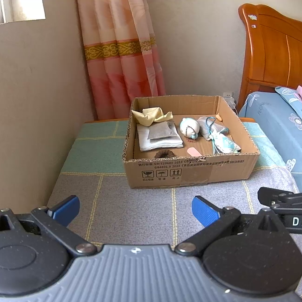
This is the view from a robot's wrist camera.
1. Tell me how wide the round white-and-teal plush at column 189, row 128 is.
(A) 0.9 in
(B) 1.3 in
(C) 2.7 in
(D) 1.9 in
D
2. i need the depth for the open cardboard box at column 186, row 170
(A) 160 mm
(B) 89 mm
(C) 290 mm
C
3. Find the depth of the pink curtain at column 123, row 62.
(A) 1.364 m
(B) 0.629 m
B
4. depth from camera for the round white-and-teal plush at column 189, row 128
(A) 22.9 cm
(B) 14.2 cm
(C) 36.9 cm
C
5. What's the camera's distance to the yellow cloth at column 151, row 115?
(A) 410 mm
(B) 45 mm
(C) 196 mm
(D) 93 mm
A
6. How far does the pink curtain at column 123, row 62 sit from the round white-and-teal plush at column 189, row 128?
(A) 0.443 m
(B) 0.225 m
A
